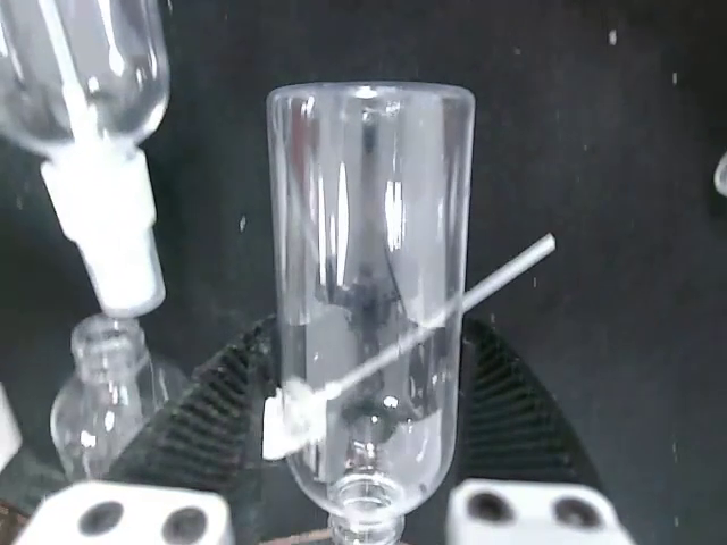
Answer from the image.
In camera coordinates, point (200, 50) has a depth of 13 cm.
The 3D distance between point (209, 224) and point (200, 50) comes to 5 cm.
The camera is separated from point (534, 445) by 9 cm.
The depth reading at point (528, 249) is 15 cm.
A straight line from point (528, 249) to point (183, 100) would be 10 cm long.
